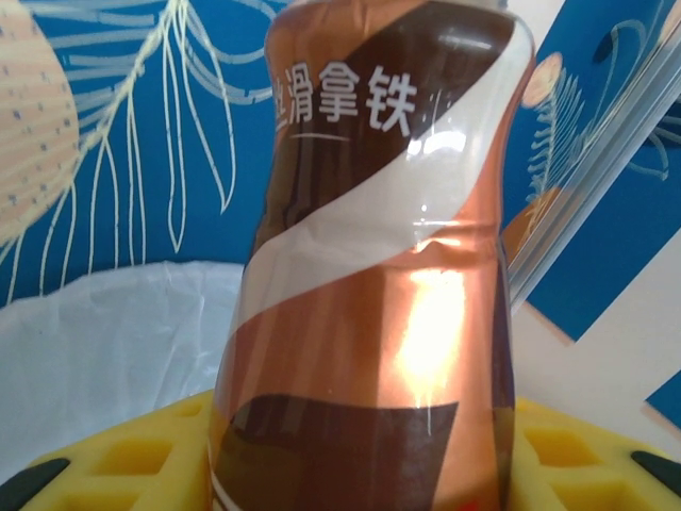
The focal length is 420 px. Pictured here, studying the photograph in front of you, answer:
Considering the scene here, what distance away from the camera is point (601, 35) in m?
0.401

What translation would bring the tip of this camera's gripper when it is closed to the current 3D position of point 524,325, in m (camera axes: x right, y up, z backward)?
(0.303, -0.082, -0.600)

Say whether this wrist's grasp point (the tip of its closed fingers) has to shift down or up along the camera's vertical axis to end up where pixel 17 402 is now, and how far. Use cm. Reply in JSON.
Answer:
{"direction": "down", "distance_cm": 3.0}

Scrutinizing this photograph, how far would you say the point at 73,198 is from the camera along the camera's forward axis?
211 mm

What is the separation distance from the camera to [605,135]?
21.49 inches

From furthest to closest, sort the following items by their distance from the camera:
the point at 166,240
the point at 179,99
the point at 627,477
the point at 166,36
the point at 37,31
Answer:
the point at 166,240 → the point at 179,99 → the point at 166,36 → the point at 37,31 → the point at 627,477

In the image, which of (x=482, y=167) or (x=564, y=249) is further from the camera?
(x=564, y=249)

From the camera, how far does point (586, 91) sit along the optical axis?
1.481ft

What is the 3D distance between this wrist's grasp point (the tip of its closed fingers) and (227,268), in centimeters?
18.2

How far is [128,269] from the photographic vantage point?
230 millimetres

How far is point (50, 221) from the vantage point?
0.212 metres

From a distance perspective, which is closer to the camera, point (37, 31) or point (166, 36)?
point (37, 31)

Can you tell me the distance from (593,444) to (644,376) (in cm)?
64.1

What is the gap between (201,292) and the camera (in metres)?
0.249

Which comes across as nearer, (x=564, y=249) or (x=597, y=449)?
(x=597, y=449)

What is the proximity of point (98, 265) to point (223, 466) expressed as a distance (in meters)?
0.222

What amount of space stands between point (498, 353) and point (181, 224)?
0.767 ft

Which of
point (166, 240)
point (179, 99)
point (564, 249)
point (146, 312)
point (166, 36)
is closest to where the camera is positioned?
point (166, 36)

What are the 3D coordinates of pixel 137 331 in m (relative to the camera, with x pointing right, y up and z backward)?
(-0.114, -0.043, -0.234)

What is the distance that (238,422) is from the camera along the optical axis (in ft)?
0.196

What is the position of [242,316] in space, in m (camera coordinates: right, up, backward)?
(-0.015, -0.009, -0.064)

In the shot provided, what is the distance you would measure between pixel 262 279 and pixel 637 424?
2.327 ft

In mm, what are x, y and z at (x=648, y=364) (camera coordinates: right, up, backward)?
(420, -150, -565)

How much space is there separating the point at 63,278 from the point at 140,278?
0.157 feet

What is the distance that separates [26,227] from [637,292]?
0.672 metres

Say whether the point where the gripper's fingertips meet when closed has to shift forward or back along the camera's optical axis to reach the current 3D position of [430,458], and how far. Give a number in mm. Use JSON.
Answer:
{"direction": "back", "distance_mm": 39}

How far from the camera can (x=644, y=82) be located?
1.668 ft
